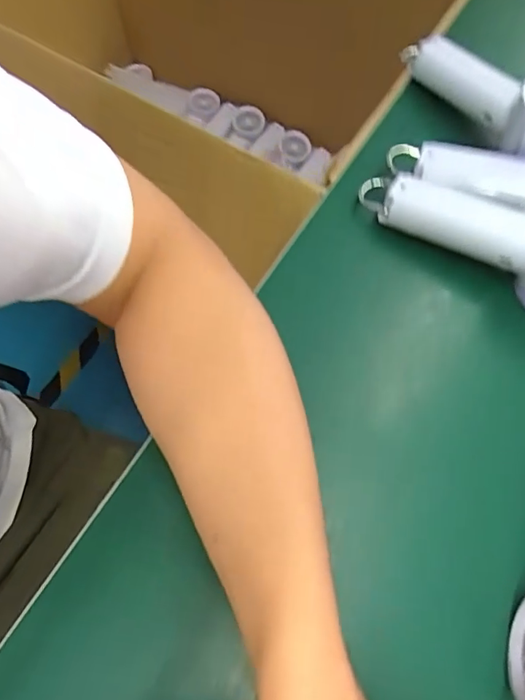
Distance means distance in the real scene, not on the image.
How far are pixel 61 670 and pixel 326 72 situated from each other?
1131 mm

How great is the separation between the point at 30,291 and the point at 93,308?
0.047 metres

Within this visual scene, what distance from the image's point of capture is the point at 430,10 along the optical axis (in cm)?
83.6

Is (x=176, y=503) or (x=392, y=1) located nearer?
(x=176, y=503)

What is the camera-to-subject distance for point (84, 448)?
47.4cm

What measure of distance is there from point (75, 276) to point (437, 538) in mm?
360

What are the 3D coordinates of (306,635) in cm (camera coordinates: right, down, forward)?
(1.9, 12.8, 19.5)

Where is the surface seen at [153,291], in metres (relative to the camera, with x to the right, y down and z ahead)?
(-0.065, -0.032, 0.282)

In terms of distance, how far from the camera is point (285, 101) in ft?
3.952

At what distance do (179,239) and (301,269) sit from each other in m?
0.256

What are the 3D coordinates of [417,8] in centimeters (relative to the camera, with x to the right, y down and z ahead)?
(25.8, -55.8, 82.8)

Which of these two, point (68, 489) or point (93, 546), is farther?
point (68, 489)

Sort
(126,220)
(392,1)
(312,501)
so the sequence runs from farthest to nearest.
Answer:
1. (392,1)
2. (126,220)
3. (312,501)

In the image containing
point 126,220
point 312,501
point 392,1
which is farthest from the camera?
point 392,1

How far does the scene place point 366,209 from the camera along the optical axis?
1.271 ft

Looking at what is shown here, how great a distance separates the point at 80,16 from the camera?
3.709 feet

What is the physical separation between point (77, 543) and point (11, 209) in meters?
0.195

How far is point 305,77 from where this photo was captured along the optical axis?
3.598 ft

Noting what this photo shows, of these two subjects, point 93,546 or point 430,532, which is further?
point 430,532

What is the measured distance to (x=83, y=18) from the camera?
113.0cm

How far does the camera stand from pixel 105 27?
1.124m

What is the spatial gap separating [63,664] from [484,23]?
0.733m

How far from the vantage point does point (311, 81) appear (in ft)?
3.606
